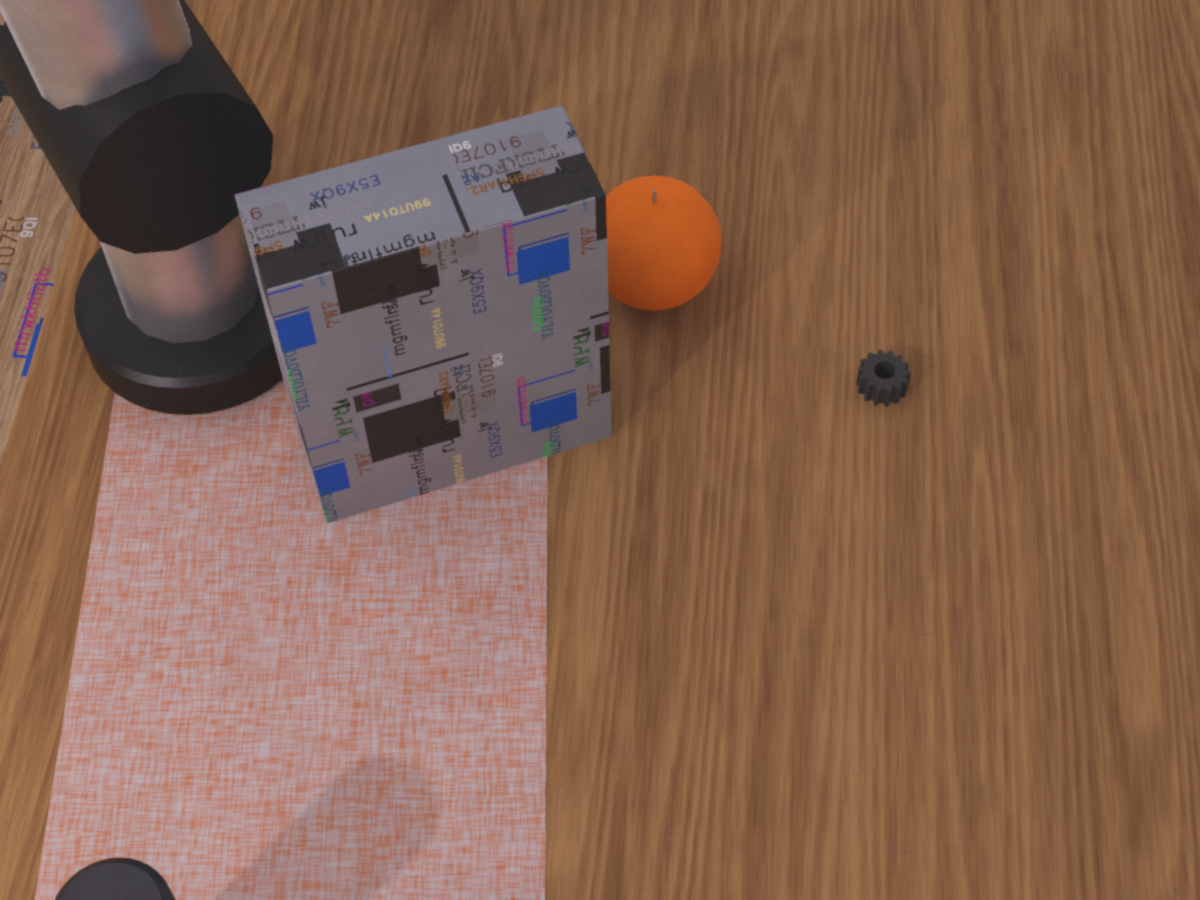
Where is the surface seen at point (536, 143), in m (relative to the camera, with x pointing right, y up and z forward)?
(-0.031, 0.152, 0.952)

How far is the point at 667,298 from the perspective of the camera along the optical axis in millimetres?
1121

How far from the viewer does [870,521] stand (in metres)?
1.074

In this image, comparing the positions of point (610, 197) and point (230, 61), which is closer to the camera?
point (610, 197)

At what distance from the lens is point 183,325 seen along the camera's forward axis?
1.094m

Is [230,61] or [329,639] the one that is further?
[230,61]

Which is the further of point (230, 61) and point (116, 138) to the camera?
point (230, 61)

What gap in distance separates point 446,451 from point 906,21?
0.469m

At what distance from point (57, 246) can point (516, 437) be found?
4.073 ft

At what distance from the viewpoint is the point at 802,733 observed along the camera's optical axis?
3.290ft

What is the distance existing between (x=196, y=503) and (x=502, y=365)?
0.672 feet

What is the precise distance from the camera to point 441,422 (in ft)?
3.403

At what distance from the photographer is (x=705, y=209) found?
112.1 cm

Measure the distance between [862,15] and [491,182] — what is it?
17.85 inches

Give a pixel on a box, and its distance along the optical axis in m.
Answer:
[438, 308], 0.958 m

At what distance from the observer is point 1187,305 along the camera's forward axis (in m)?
1.154

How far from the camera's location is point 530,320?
99.2 centimetres

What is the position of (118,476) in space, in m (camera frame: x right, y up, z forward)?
(-0.275, -0.015, 1.098)
